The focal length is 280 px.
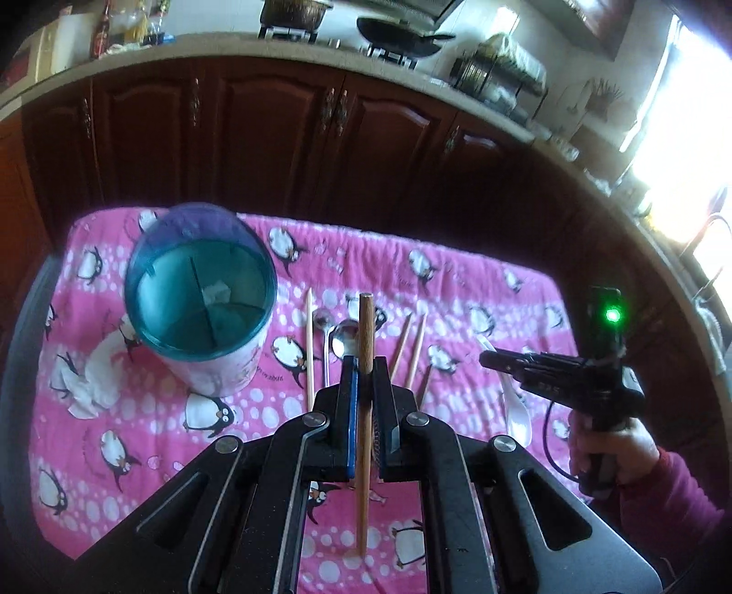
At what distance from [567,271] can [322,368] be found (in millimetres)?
921

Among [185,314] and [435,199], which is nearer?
[185,314]

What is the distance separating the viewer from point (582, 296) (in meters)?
0.739

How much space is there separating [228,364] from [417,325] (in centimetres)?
26.0

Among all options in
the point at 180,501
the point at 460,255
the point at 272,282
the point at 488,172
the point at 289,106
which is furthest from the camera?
the point at 488,172

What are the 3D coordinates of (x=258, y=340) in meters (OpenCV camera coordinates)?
(-0.074, 0.029, 0.190)

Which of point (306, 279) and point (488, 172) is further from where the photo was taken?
point (488, 172)

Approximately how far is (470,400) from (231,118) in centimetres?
88.0

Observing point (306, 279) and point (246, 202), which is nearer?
point (306, 279)

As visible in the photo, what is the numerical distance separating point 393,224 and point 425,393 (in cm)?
89.6

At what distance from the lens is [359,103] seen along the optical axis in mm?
691

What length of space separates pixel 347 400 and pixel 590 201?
40.77 inches

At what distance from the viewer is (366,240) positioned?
373mm

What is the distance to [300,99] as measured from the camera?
0.643 meters

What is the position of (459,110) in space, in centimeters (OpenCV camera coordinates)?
(32.8, -63.3, 75.4)

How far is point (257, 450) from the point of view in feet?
0.228

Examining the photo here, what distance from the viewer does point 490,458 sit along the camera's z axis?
6.4cm

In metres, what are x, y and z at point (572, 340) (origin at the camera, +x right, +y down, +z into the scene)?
(0.413, 0.082, 0.437)

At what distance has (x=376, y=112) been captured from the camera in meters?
0.726

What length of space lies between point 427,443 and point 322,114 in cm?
86.8

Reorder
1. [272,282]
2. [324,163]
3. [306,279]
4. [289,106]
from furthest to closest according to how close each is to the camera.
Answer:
[324,163] > [289,106] > [306,279] > [272,282]

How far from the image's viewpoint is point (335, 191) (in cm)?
93.0

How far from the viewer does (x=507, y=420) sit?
0.311m
